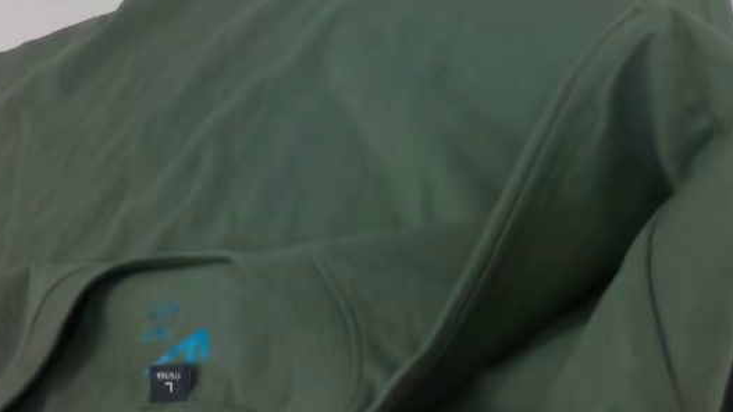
is the collar label seen at [168, 383] thinner than 1.1 inches across
Yes.
Depth estimate for the collar label seen at [168, 383], please. (in inches) No need to be exact. Digits only.
13
